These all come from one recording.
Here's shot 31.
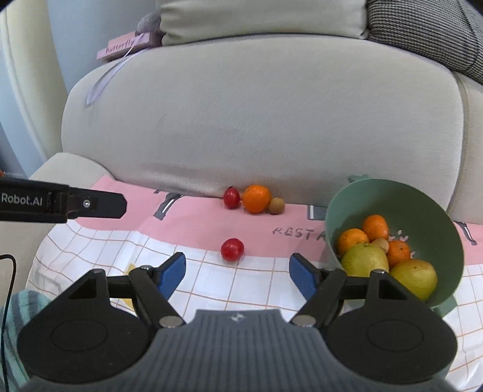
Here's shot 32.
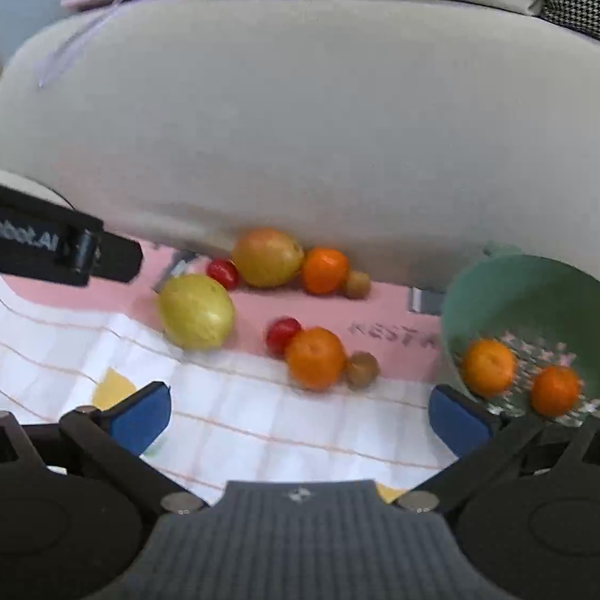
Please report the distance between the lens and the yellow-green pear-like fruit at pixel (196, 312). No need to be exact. about 0.29 m
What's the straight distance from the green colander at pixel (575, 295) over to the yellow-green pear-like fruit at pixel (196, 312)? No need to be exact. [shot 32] about 0.30 m
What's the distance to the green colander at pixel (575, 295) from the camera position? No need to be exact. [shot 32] about 0.28 m
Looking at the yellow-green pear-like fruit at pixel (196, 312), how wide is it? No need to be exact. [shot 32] about 0.06 m
